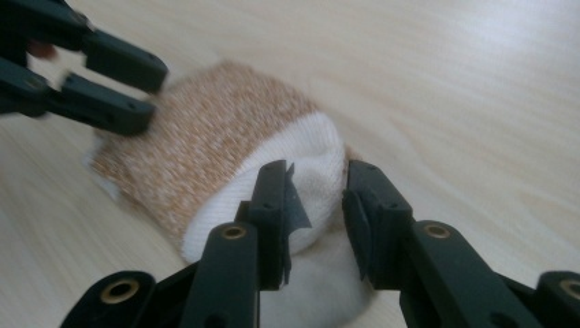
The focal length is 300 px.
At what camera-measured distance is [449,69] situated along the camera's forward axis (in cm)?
20.6

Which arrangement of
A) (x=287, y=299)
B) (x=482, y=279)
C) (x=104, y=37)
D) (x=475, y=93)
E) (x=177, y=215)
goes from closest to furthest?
(x=482, y=279), (x=287, y=299), (x=177, y=215), (x=104, y=37), (x=475, y=93)

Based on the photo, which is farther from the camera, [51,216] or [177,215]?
[51,216]

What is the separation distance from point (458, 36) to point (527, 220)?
0.444 feet

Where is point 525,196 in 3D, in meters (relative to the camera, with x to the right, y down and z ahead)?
(0.133, 0.018, 0.166)

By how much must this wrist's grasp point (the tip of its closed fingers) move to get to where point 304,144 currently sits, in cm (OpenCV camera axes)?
(-0.3, -1.4, 0.5)

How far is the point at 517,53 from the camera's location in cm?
20.2

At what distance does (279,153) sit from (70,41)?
13.1cm

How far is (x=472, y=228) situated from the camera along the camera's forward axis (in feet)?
0.54

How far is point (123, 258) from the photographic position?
187mm

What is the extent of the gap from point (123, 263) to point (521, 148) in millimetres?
254

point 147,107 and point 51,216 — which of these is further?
point 51,216

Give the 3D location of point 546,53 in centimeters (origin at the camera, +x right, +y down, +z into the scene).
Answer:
(17.3, -7.4, 19.9)

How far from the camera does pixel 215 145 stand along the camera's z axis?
13.5 cm

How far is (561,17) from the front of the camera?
0.684 ft

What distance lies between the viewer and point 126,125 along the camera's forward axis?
141 mm

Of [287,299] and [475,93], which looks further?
[475,93]

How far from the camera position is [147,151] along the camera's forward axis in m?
0.14

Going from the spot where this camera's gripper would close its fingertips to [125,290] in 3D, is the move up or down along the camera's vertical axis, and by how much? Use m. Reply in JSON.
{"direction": "down", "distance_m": 0.019}

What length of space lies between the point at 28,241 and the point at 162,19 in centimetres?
20.6

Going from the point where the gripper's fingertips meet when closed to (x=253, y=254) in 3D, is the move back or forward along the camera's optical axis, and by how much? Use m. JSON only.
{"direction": "back", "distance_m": 0.052}

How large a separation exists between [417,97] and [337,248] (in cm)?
14.2

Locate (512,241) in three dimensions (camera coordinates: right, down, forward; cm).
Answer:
(12.0, 4.2, 15.9)

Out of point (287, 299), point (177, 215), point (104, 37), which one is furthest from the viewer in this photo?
point (104, 37)

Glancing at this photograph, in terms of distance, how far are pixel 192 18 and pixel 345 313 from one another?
0.874 feet

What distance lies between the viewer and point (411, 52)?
8.49 inches

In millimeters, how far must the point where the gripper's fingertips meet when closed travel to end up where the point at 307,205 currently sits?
14
